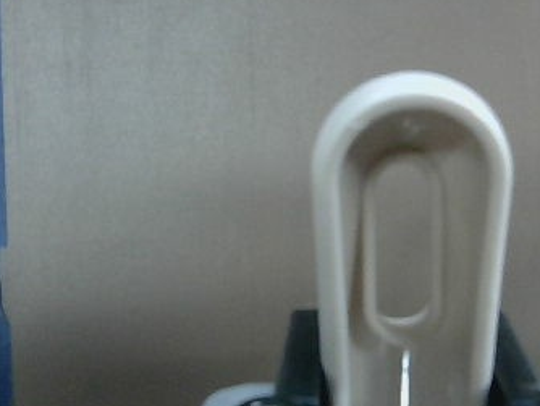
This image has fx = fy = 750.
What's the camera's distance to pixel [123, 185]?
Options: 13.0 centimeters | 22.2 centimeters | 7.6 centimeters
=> 22.2 centimeters
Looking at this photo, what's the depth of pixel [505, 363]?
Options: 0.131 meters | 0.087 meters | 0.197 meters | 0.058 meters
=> 0.131 meters
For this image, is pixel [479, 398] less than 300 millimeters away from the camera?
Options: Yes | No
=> Yes
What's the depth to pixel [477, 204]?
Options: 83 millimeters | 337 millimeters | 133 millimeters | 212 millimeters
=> 133 millimeters
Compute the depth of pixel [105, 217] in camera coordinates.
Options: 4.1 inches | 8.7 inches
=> 8.7 inches
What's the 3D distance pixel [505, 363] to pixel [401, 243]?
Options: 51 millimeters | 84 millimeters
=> 84 millimeters
